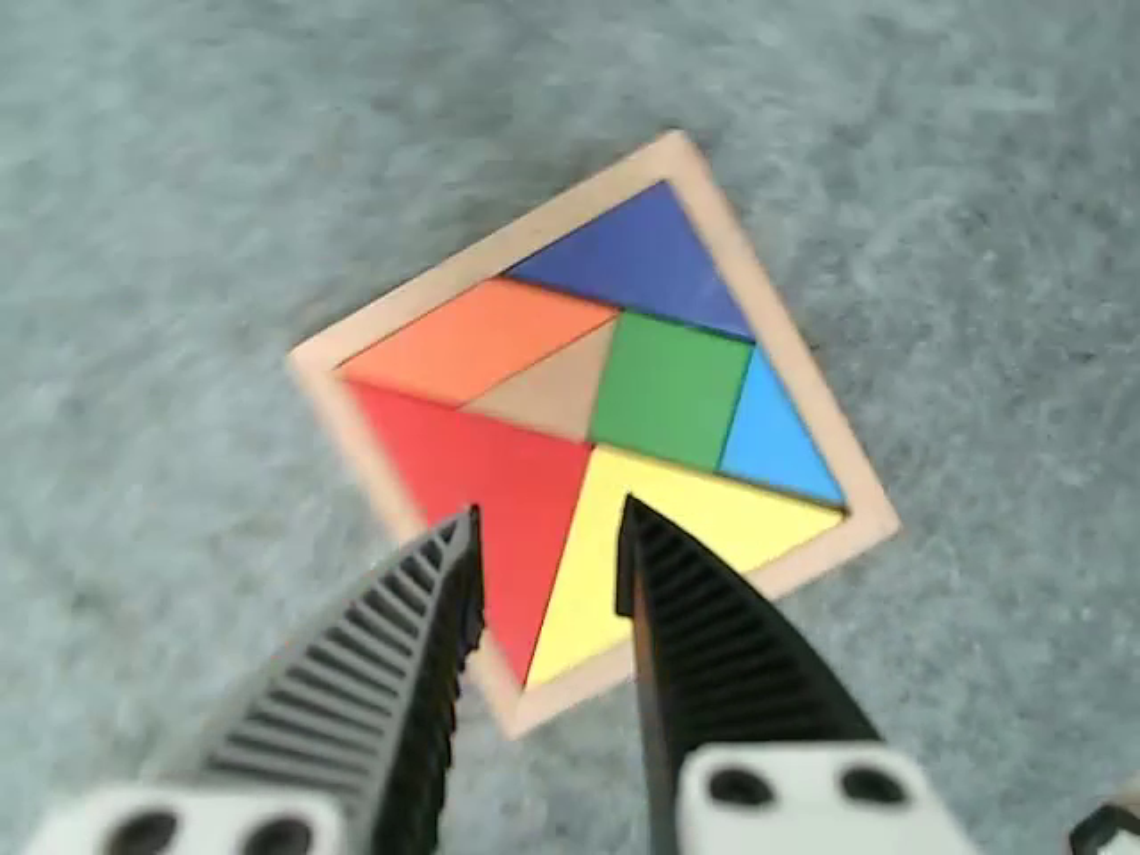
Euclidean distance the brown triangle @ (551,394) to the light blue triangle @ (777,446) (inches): 2.4
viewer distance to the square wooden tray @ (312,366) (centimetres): 21.6
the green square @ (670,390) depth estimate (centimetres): 21.3
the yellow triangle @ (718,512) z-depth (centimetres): 21.4
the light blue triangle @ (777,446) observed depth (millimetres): 213
